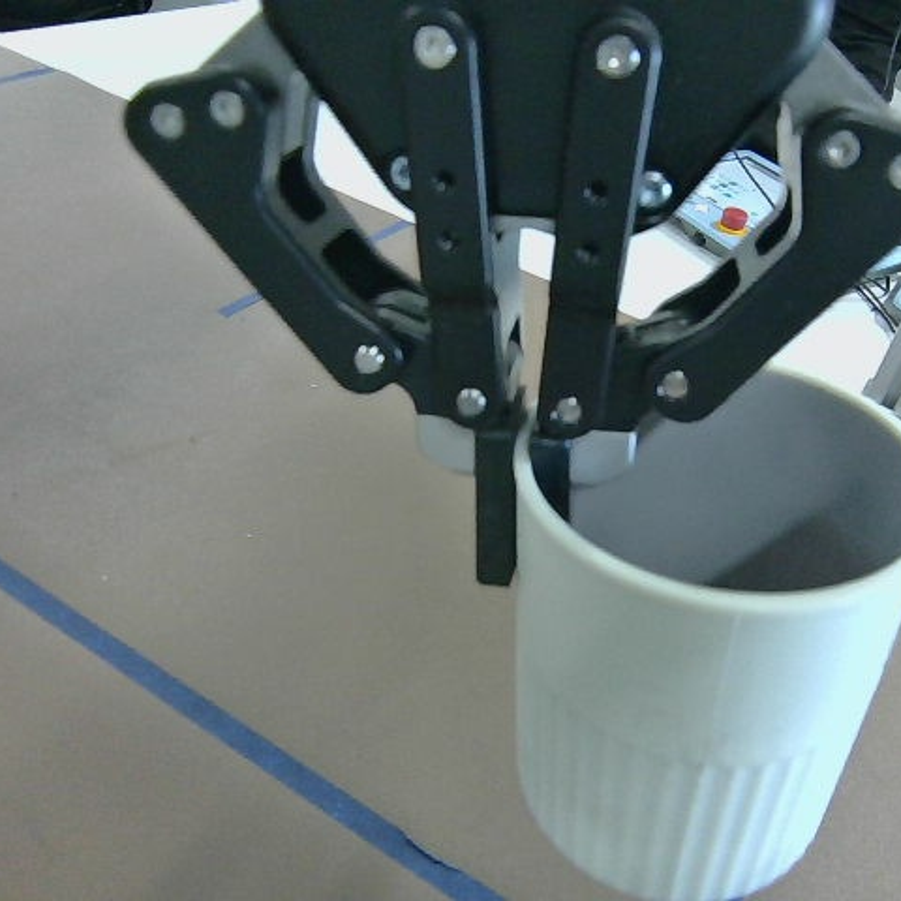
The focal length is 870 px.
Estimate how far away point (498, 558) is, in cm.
16.0
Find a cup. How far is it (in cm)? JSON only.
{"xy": [710, 614], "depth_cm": 12.4}
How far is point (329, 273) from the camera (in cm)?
12.8
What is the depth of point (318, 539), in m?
0.412
